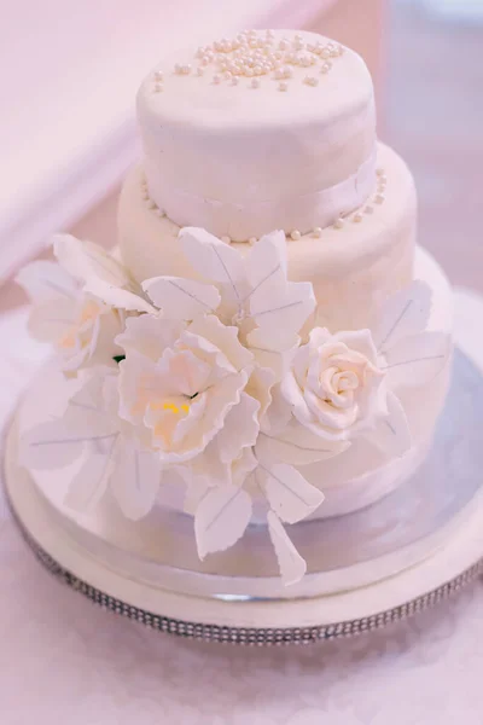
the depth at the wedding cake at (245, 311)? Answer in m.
0.734
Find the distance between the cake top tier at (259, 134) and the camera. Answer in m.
0.744
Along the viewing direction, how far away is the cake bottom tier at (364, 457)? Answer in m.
0.808
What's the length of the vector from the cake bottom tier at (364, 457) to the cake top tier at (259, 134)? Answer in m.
0.220
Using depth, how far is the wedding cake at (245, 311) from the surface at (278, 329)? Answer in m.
0.025
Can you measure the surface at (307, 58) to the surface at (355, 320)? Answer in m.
0.172
